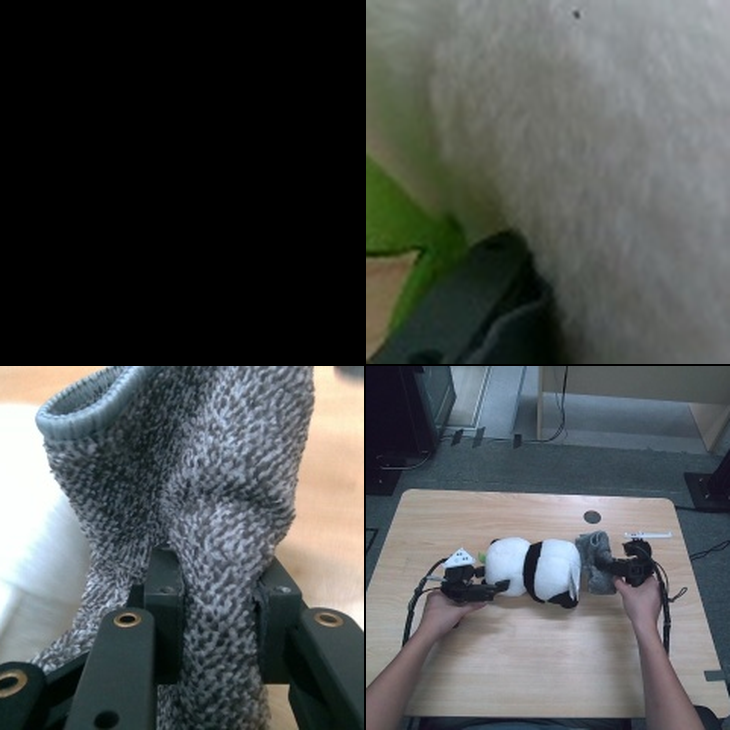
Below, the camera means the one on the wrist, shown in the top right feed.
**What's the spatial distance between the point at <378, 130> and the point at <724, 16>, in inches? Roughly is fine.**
2

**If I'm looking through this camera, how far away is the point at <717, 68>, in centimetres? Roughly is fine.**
8

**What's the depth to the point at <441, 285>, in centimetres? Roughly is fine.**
9

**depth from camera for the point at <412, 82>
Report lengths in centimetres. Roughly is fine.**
10

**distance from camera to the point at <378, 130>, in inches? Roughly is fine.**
4

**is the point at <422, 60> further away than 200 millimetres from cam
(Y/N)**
N.

